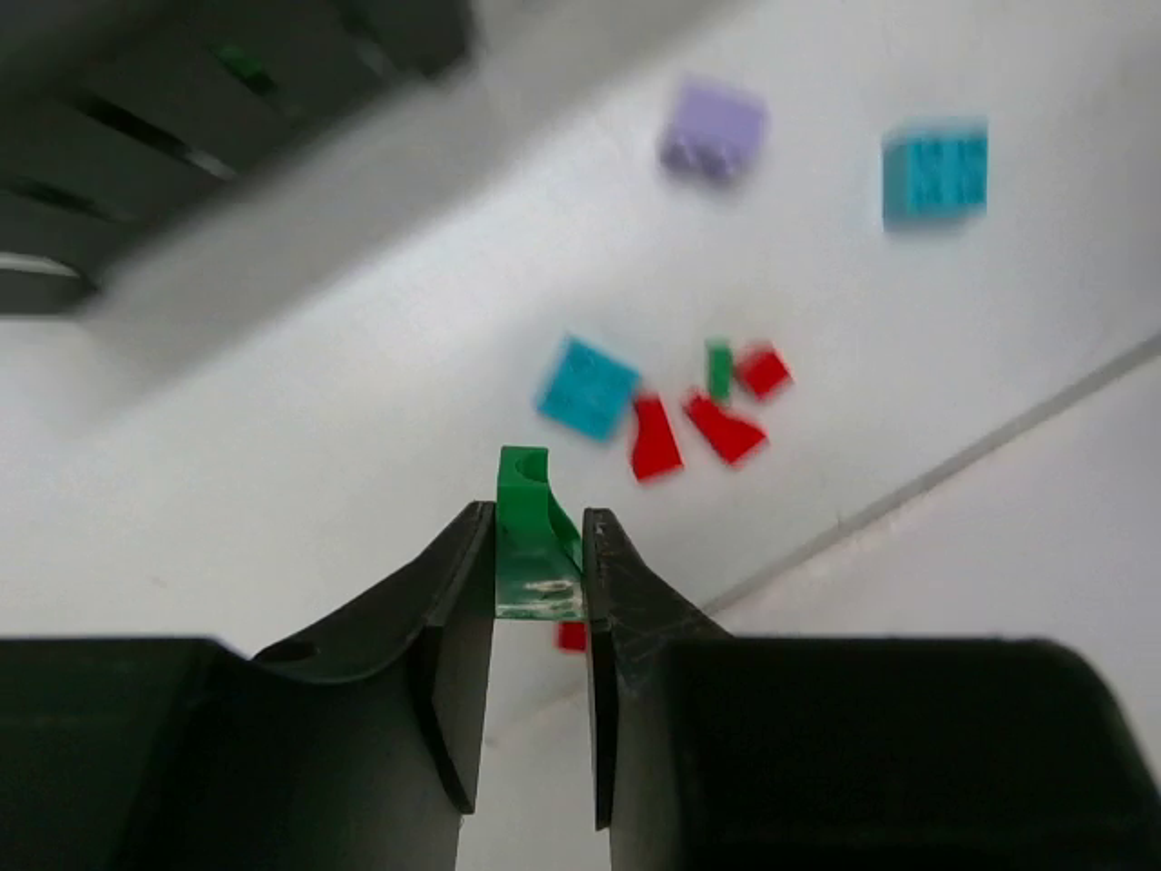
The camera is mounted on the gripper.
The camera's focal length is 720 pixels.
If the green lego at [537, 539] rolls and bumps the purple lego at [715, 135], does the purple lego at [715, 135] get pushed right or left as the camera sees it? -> right
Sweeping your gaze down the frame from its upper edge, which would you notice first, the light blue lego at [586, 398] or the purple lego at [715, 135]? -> the purple lego
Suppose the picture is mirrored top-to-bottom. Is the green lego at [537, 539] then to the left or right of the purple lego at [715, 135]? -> left
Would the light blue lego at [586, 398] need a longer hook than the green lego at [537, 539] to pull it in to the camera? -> yes
